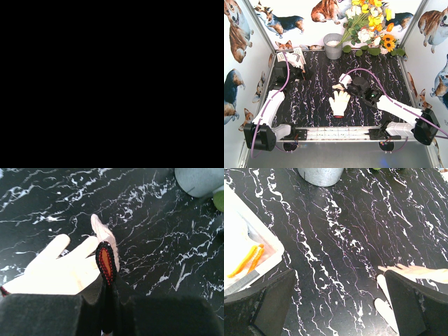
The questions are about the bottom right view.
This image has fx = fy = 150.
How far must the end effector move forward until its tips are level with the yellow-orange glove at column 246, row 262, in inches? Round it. That'd be 4 in.
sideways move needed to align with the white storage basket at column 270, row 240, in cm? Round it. Something like 14 cm to the left.
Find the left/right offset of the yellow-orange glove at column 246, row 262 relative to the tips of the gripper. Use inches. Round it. Approximately 8 in to the left.
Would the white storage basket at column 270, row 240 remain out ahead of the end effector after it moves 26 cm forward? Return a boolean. False
